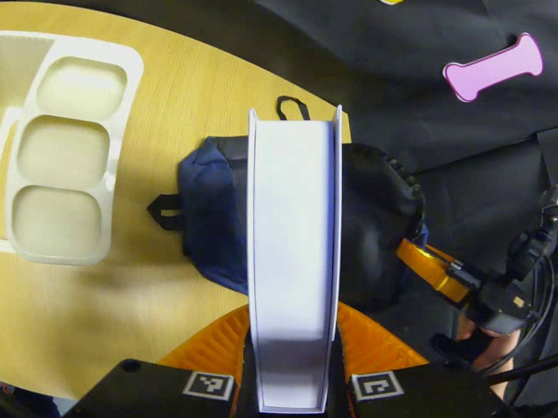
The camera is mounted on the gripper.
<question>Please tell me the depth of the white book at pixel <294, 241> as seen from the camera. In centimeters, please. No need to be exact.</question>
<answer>11 centimeters.</answer>
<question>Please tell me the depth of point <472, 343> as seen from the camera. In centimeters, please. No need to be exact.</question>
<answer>22 centimeters.</answer>
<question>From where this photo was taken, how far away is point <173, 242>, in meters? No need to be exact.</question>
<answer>0.39 meters.</answer>
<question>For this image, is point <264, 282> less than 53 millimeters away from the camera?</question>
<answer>Nope.</answer>
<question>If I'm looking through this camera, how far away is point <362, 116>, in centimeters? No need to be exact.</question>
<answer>63 centimeters.</answer>
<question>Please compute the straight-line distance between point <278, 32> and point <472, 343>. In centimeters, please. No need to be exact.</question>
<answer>67 centimeters.</answer>
